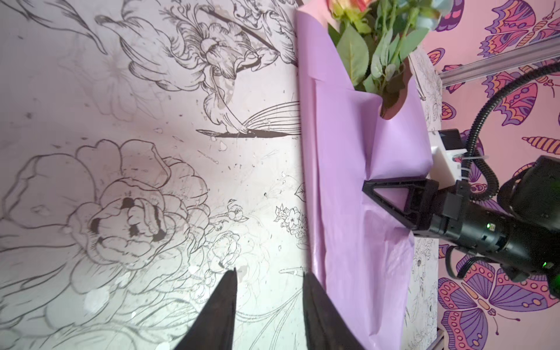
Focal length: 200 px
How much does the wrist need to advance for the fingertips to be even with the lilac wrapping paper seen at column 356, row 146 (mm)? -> 181 millimeters
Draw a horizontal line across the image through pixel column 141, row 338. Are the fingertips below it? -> no
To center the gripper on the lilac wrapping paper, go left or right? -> right
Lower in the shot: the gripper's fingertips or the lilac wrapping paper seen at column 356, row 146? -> the gripper's fingertips
